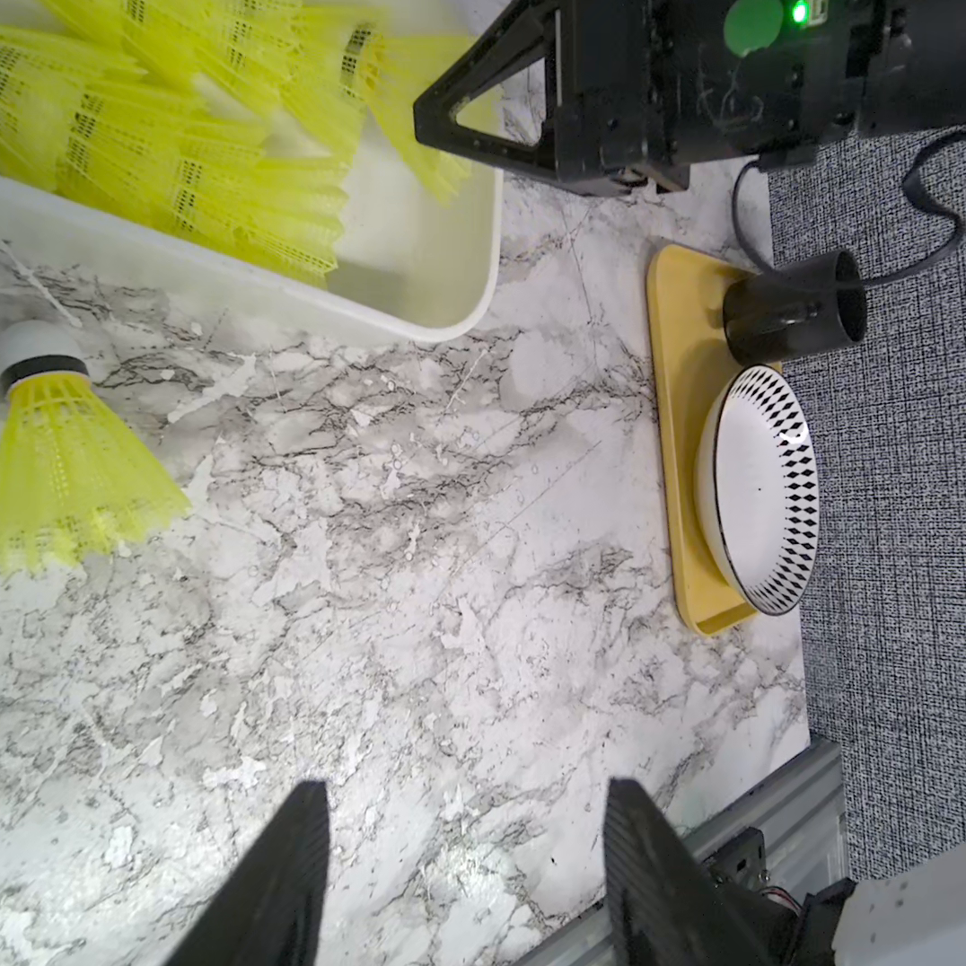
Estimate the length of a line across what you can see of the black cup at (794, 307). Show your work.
True size ≈ 7.4 cm
Edge pixels: (785, 268), (805, 355)
Size in pixels = √((805 − 785)² + (355 − 268)²) = 89 px
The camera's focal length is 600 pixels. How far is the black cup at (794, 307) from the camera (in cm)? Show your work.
Depth = focal length × true size ÷ size in pixels = 600 × 7.4 ÷ 89 = 49.9 cm
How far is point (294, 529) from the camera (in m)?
0.286
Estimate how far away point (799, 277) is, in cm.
52.2
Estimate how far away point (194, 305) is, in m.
0.264
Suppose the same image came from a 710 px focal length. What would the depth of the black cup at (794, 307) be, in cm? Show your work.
Depth = focal length × true size ÷ size in pixels = 710 × 7.4 ÷ 89 = 59.0 cm
